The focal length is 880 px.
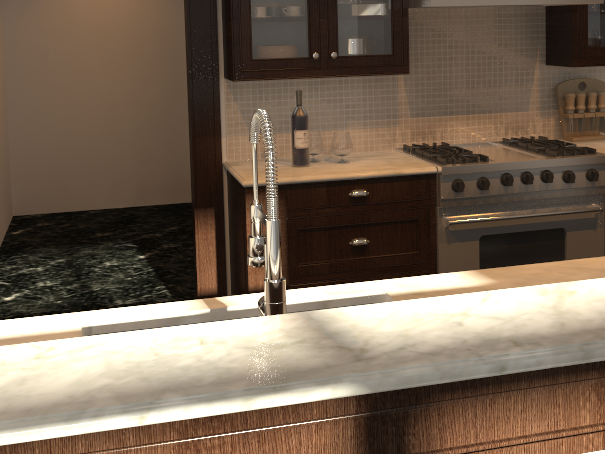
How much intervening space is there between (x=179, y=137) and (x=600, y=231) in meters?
4.50

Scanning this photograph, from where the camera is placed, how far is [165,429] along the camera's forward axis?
1.30m

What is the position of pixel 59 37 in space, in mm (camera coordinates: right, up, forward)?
(-2118, 1643, 7612)

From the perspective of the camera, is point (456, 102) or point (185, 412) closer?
point (185, 412)

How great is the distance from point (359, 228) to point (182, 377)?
290cm

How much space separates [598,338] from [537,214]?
2.98 m

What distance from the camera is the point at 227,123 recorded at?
4.55m

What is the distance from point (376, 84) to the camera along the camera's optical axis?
469 cm

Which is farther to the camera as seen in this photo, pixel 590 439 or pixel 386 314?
pixel 386 314

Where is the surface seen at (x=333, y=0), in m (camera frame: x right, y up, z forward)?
(0.15, 1.11, 4.24)

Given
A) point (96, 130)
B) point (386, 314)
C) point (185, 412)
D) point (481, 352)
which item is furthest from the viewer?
point (96, 130)

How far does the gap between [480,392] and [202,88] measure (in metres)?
3.31

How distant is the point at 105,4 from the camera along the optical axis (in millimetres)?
7629

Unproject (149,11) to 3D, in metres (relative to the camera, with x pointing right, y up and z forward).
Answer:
(-1.37, 1.91, 7.73)

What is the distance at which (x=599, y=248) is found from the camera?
451 cm

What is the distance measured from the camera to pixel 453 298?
1.67 meters

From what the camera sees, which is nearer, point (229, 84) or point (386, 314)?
point (386, 314)

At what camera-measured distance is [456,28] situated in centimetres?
473

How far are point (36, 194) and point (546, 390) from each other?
22.9 feet

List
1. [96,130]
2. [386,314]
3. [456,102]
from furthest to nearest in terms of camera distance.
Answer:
[96,130] → [456,102] → [386,314]

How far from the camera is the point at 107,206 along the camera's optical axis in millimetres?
8030

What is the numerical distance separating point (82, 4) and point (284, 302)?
6.46 metres

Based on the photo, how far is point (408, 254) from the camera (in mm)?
4288
